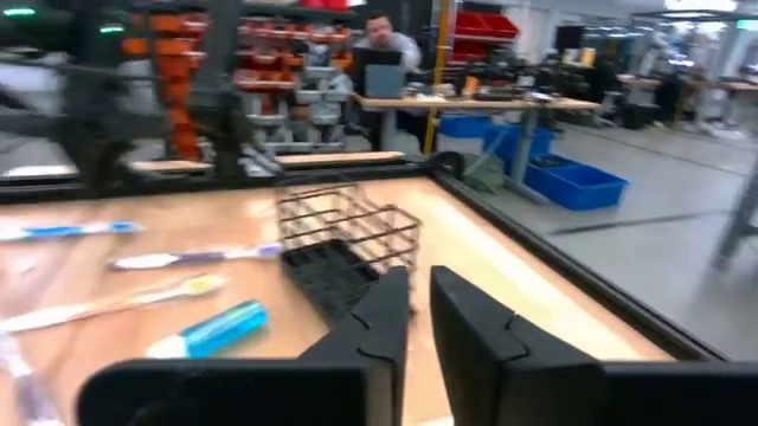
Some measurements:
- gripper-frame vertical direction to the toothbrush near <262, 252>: down
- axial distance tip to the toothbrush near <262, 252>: 316 mm
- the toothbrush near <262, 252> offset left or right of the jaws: 154 mm left
